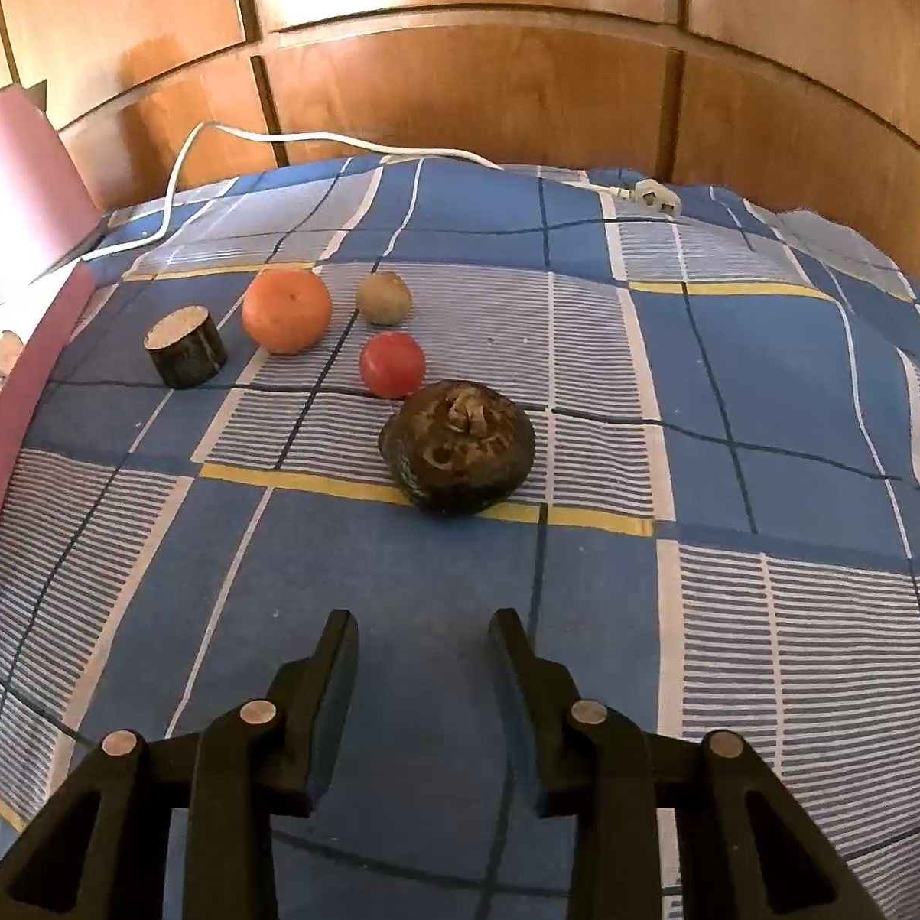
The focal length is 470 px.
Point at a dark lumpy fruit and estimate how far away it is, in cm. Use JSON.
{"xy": [460, 444], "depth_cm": 13.4}
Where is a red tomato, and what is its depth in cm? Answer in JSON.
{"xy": [391, 358], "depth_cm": 16.7}
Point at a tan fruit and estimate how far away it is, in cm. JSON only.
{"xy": [383, 296], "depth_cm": 19.5}
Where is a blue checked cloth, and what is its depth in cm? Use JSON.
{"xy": [774, 520], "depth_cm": 13.3}
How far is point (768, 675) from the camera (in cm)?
10.4
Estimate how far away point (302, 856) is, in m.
0.088
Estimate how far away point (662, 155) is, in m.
0.309
